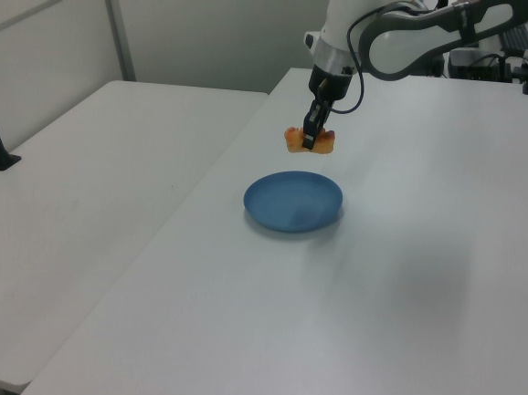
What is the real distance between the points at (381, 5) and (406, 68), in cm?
13.5
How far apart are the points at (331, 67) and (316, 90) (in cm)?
6.0
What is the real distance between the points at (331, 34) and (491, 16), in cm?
26.7
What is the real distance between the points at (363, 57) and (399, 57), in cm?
6.1
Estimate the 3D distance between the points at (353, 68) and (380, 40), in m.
0.147
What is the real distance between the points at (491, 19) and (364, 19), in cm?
20.9
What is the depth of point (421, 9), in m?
0.924
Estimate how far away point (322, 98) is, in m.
1.043
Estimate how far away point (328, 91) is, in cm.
103.0
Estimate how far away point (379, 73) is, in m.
0.888
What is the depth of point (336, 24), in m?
0.948
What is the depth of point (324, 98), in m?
1.040
